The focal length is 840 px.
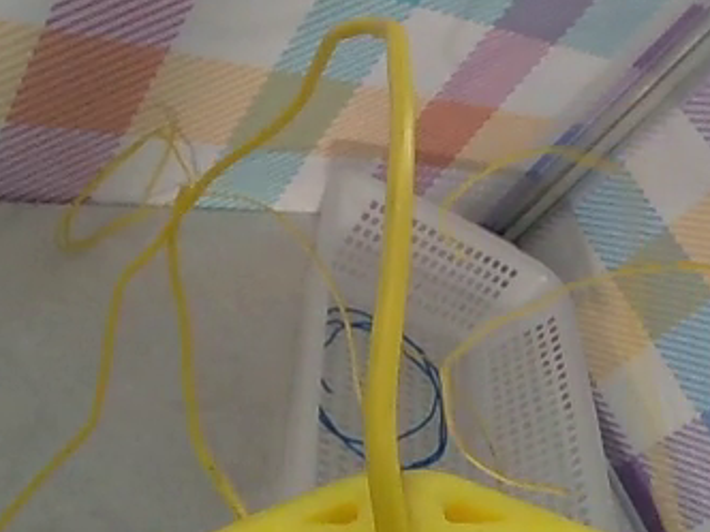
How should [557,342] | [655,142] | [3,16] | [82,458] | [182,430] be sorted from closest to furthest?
1. [3,16]
2. [82,458]
3. [182,430]
4. [557,342]
5. [655,142]

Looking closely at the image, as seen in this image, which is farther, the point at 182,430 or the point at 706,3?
the point at 706,3

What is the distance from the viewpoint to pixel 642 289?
2.938 ft

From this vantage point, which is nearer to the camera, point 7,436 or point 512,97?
point 7,436

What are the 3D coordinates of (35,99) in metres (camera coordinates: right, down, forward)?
(-0.220, -0.115, 0.579)

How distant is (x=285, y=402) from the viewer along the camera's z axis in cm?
67.4

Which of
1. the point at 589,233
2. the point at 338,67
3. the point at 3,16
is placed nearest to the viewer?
the point at 3,16

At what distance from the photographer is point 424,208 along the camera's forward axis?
0.750 m

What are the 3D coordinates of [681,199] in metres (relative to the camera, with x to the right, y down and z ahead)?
(0.340, -0.069, 0.858)

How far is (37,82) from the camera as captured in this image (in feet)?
1.860

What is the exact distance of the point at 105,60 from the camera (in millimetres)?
572

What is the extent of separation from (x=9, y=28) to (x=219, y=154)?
217mm

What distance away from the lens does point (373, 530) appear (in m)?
0.078

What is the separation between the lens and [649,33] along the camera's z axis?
796 mm

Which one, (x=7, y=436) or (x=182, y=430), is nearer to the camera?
(x=7, y=436)

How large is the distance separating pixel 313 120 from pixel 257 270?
140 millimetres

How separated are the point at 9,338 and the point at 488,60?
0.449 metres

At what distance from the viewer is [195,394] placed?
0.634 meters

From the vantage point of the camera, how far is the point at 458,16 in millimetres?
671

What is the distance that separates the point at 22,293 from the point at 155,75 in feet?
0.594

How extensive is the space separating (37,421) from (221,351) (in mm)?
155

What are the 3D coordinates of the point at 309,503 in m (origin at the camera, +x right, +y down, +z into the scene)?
(-0.004, 0.023, 0.083)

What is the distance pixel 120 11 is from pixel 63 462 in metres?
0.292
